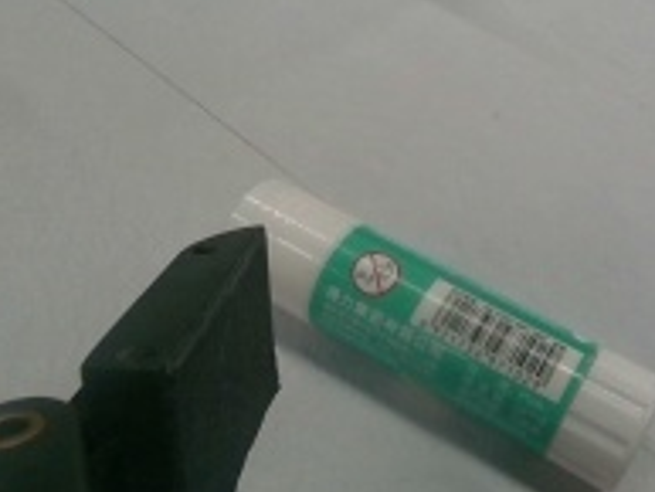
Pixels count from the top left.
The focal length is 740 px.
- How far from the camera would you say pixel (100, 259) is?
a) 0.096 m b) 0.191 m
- b
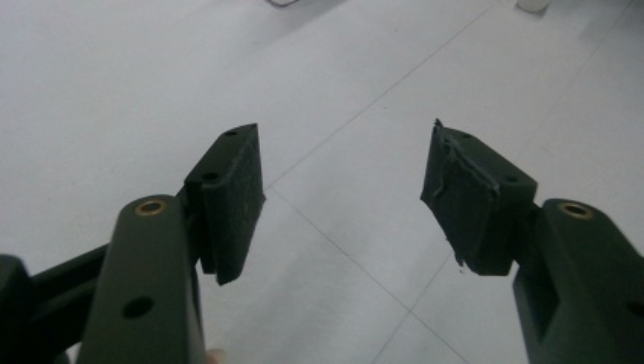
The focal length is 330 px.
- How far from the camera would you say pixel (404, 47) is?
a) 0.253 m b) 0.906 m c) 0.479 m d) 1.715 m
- a
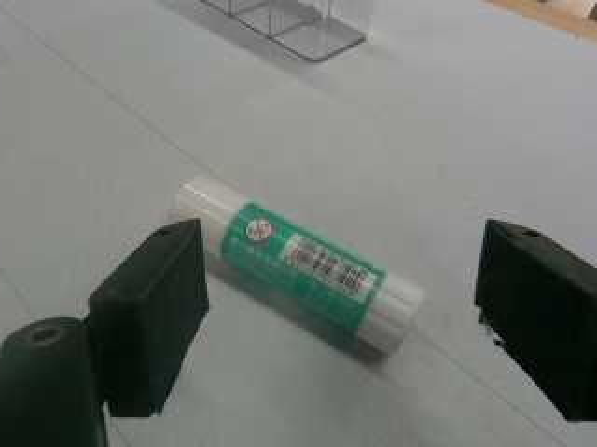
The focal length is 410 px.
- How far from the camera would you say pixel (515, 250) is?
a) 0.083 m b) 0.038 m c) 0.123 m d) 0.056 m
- a
